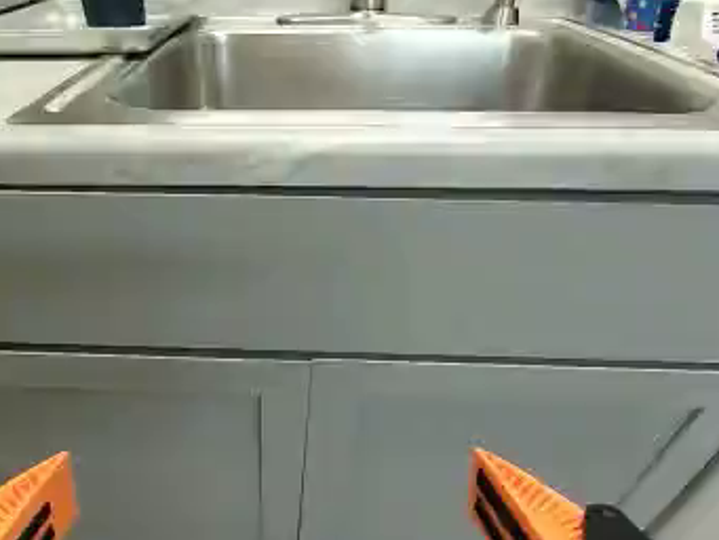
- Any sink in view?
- yes
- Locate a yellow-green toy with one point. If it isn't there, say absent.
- absent
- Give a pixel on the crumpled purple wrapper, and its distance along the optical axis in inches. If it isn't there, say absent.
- absent
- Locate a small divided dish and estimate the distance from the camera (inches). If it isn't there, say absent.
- absent
